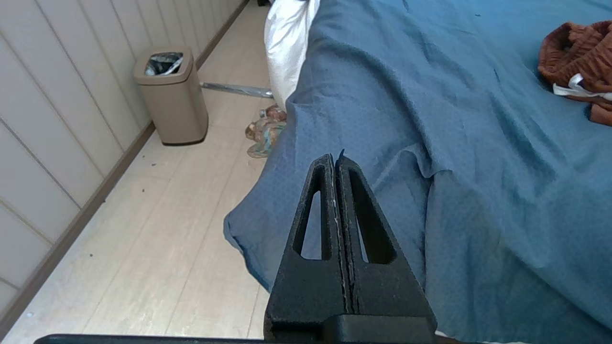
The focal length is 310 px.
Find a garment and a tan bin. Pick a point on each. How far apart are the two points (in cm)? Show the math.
Garment: pixel (574, 66), depth ≈ 40.6 cm
Tan bin: pixel (170, 91), depth ≈ 99.4 cm
Gap across the image ≈ 79.1 cm
Depth gap = 99.4 − 40.6 = 58.8 cm
Distance = √(gap across the image² + depth gap²) = √(79.1² + 58.8²) = 98.6 cm
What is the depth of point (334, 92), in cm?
42.8
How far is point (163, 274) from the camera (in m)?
0.84
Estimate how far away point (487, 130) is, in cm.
36.7
